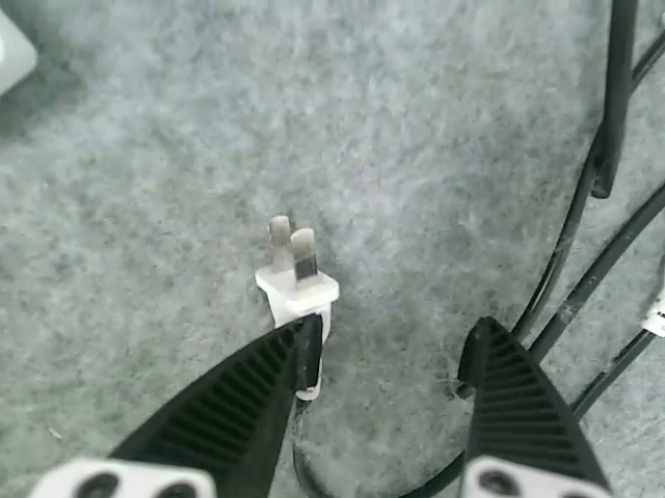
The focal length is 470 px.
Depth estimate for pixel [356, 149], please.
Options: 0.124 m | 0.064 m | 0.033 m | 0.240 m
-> 0.124 m
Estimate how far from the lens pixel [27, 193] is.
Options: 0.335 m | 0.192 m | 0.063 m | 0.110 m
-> 0.110 m
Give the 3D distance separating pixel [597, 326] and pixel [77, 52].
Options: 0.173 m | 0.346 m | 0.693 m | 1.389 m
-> 0.173 m
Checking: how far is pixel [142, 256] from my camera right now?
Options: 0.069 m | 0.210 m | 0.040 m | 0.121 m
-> 0.121 m
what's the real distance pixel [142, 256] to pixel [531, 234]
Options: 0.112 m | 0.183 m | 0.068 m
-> 0.112 m
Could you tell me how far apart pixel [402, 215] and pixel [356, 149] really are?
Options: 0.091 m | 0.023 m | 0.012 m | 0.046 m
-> 0.023 m
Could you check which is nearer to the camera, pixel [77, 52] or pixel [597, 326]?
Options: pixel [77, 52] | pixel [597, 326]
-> pixel [77, 52]
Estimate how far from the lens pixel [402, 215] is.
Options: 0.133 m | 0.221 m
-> 0.133 m
